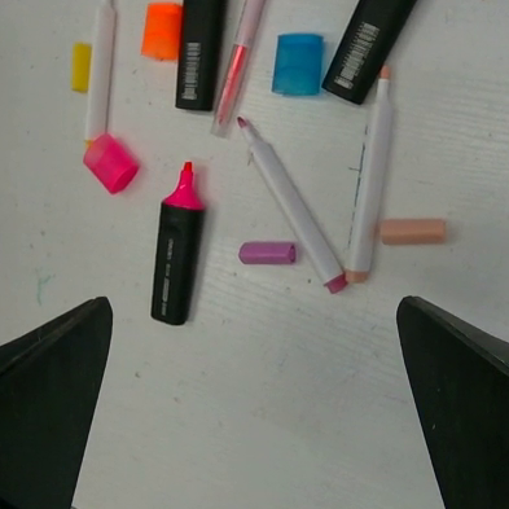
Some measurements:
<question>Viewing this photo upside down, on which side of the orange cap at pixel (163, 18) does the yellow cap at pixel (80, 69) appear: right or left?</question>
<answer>right</answer>
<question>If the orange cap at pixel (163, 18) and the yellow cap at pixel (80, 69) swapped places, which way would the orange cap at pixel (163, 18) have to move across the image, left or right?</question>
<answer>left</answer>
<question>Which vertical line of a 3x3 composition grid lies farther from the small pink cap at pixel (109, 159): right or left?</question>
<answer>right</answer>
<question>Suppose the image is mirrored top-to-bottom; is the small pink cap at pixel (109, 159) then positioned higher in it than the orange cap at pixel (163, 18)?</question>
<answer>yes</answer>
